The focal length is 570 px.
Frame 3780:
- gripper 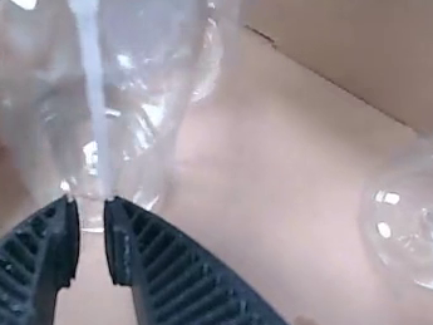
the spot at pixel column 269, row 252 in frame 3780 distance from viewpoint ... 17 centimeters.
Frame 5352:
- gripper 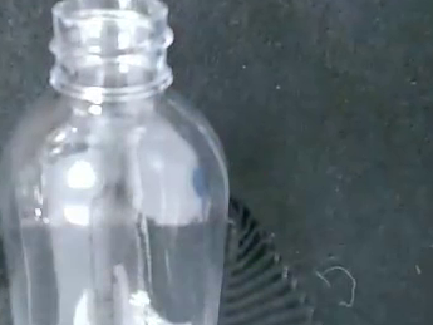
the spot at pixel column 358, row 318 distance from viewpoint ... 18 centimeters.
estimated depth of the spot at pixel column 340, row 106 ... 16 centimeters.
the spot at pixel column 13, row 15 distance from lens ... 15 centimeters.
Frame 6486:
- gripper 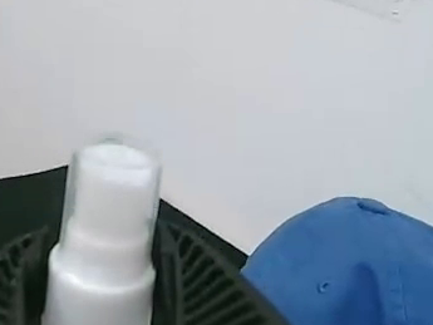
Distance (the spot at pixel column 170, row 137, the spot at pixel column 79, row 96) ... 16 centimeters.
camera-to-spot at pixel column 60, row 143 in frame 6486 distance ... 71 centimeters.
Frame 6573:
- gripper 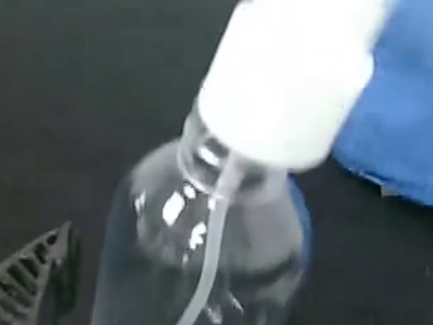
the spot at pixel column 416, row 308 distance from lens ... 22 centimeters.
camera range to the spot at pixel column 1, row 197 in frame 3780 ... 16 centimeters.
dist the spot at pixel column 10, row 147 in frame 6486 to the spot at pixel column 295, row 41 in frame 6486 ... 48 centimeters.
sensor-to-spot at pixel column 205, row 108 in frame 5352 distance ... 16 centimeters.
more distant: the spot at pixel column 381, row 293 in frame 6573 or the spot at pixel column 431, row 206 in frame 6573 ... The spot at pixel column 431, row 206 in frame 6573.
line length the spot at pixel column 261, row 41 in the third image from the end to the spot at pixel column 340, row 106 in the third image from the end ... 3 centimeters.
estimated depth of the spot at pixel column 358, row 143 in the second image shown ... 17 centimeters.
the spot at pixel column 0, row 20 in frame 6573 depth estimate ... 30 centimeters.
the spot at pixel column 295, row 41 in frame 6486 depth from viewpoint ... 47 centimeters.
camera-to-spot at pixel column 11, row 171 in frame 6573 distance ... 22 centimeters.
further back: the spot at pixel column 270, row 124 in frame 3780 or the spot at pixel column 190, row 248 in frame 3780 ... The spot at pixel column 270, row 124 in frame 3780.
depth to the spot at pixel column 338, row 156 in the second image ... 17 centimeters.
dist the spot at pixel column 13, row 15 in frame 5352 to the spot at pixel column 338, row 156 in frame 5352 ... 10 centimeters.
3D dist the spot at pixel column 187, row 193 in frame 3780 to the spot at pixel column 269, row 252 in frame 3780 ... 3 centimeters.
